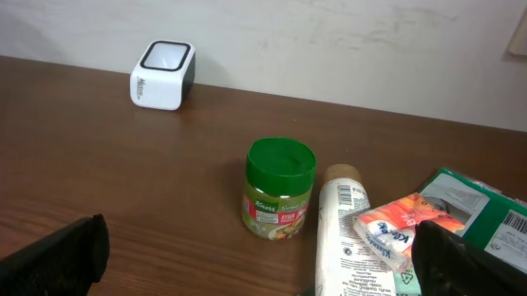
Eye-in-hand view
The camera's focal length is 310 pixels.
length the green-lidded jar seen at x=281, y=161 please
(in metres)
0.101
